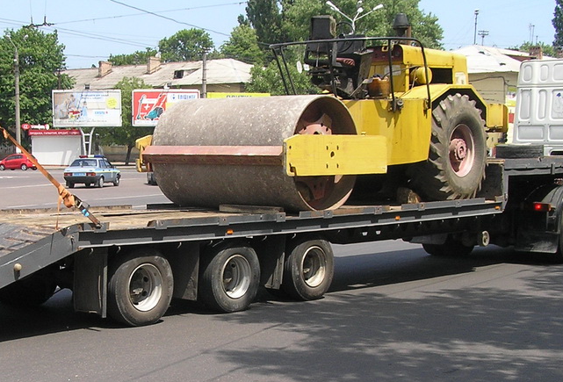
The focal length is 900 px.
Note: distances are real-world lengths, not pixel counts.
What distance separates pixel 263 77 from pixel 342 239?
5481 cm

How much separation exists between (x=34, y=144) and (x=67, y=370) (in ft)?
236

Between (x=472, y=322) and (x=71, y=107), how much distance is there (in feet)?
237

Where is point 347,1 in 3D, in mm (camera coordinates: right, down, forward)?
(5804, -16776, 80653)

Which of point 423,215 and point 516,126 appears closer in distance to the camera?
point 423,215

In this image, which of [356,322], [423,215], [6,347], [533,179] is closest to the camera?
[6,347]

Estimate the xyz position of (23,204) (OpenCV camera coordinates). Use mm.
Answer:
(-8530, 432, 29465)

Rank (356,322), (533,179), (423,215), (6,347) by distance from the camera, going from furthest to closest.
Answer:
(533,179), (423,215), (356,322), (6,347)

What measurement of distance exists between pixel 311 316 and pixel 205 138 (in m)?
2.62

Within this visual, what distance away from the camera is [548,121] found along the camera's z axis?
1715 cm

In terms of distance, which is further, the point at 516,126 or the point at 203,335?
the point at 516,126

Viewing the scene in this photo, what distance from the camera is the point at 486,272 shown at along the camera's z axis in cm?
1396

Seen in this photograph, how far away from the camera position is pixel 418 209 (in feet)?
39.4

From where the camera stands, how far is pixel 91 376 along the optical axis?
23.8ft

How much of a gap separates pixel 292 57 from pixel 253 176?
3.24m

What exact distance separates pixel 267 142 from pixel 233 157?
1.57 feet

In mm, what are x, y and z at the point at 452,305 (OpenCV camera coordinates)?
(2060, 1377, 10958)

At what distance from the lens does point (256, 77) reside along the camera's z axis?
68.4 meters

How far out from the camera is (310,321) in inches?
383

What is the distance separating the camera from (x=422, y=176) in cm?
1262

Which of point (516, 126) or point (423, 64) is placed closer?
point (423, 64)

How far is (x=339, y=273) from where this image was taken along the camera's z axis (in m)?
13.6

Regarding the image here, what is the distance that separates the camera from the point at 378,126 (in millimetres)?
11973
